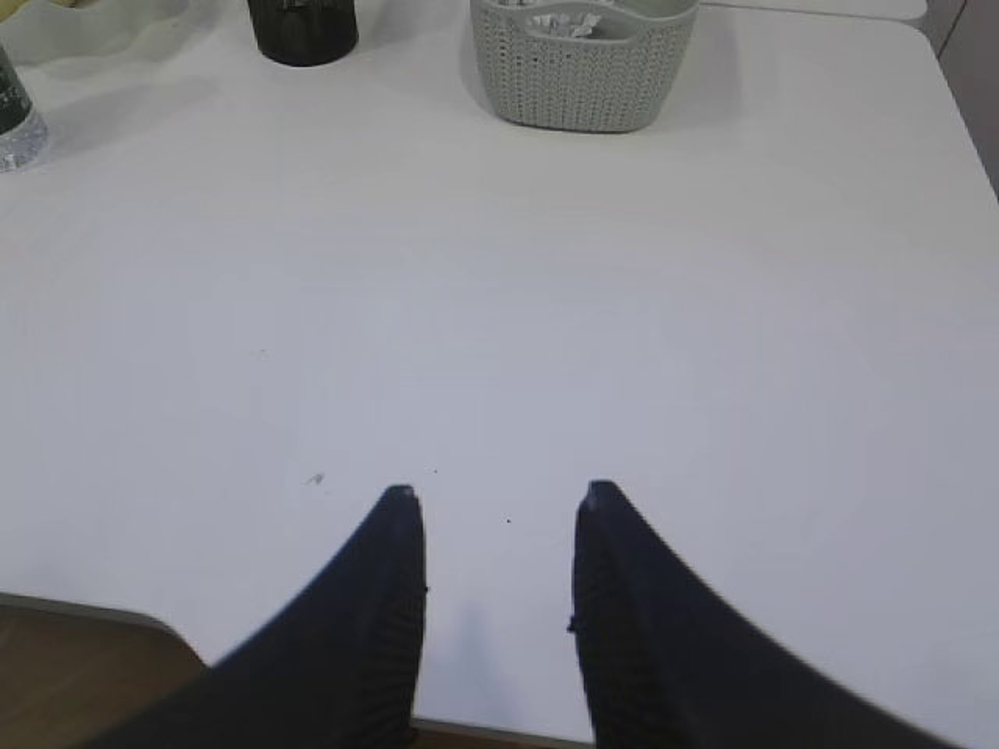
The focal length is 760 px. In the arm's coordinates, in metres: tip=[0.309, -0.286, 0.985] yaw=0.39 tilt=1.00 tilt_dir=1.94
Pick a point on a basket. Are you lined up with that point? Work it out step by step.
Basket: pixel (586, 70)
Spot straight below the gripper: (472, 706)
Offset right in the picture ≈ 0.074 m
Offset up in the picture ≈ 0.370 m
Picture right, in the arm's axes = (cos(yaw), sin(yaw)) = (cos(0.39), sin(0.39)) = (0.925, 0.380)
Picture up, in the arm's axes = (-sin(yaw), cos(yaw)) = (-0.380, 0.925)
Move = offset right × picture right + offset up × picture up = 0.074 × (0.925, 0.380) + 0.370 × (-0.380, 0.925) = (-0.072, 0.370) m
New position = tip + move = (0.309, -0.286) + (-0.072, 0.370) = (0.237, 0.084) m
Length of the move = √((-0.072)² + 0.370²) = 0.377 m
Lined up (within 0.02 m)? 0.377 ≥ 0.02, so no
